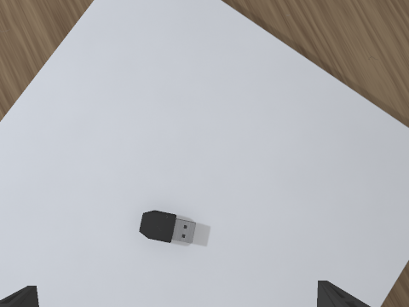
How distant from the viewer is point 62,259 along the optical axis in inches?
7.90

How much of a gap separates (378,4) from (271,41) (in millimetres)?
99

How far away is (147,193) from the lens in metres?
0.21

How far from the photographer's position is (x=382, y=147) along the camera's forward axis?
8.67 inches

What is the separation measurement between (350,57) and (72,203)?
213 mm

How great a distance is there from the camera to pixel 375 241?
0.21 meters

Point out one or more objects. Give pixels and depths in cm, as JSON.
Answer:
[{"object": "plug", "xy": [166, 227], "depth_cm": 19.8}, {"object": "box", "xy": [190, 154], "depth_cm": 21.2}]

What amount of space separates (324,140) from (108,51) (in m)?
0.14

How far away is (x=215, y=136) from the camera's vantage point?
214 millimetres

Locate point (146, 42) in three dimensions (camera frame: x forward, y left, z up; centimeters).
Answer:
(21.6, 3.6, 6.9)

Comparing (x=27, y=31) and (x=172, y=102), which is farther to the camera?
(x=27, y=31)

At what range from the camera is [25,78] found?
0.770 ft

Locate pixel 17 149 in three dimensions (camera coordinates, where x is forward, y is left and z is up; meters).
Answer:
(0.205, 0.112, 0.003)

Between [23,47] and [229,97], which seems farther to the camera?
[23,47]

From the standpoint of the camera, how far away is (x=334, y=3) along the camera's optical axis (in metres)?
0.26

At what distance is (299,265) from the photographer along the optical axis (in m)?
0.21

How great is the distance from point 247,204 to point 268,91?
0.235ft

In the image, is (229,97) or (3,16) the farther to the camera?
(3,16)
